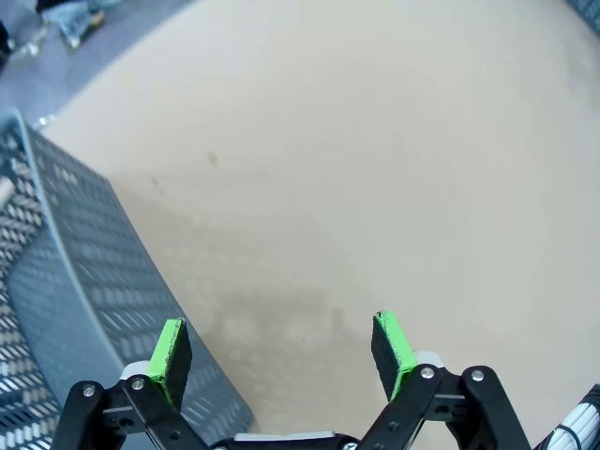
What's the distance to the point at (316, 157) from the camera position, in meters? 0.282
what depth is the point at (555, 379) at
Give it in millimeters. 232
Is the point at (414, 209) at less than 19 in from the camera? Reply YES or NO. YES
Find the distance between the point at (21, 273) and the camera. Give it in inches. 11.5
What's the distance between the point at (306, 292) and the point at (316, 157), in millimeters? 111
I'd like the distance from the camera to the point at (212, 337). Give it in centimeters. 27.1
